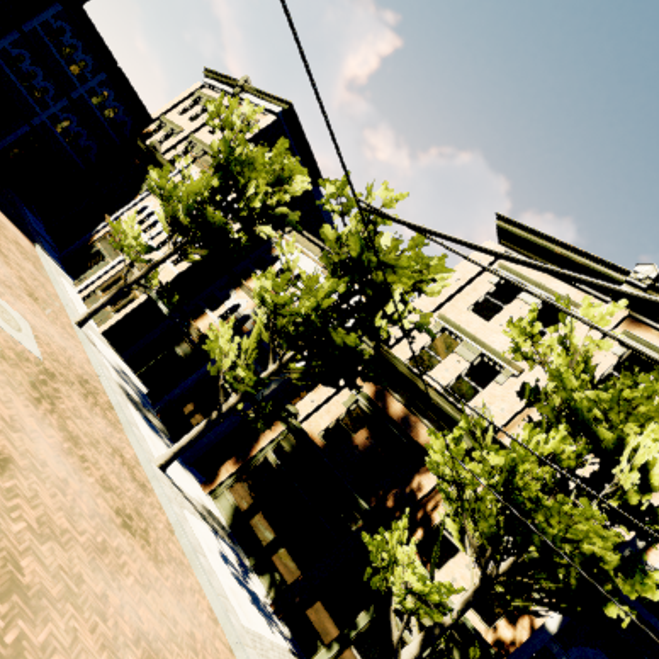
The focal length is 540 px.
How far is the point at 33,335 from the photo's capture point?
14.0m

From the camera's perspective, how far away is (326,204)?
52.6ft

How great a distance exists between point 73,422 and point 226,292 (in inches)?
502

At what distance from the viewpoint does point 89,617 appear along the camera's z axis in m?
6.87

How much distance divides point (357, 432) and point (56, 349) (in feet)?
31.9

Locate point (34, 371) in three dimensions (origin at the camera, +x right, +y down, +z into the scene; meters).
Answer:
(-6.73, 0.96, 12.07)

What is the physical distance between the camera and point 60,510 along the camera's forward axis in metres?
8.30

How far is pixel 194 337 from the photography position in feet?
75.7

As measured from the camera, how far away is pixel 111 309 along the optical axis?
23803mm

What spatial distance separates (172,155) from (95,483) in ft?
86.6

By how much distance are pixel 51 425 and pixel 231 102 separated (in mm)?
12947

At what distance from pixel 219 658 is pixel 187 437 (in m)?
6.75

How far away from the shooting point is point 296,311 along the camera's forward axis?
1438 centimetres

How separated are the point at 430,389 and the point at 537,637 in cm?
743

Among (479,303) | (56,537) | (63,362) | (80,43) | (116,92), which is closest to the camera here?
(56,537)

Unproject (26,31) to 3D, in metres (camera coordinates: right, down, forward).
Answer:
(-16.82, -16.46, 29.87)

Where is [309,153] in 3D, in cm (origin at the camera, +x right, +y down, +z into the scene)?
(-120, -1031, 3237)

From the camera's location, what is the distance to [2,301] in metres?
13.7

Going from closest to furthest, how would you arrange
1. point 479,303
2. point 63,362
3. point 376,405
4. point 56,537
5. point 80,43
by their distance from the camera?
point 56,537 < point 63,362 < point 376,405 < point 479,303 < point 80,43

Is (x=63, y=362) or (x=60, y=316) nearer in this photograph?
(x=63, y=362)

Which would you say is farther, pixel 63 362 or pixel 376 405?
pixel 376 405

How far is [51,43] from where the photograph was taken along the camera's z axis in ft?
102

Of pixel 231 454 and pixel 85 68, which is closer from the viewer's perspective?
pixel 231 454
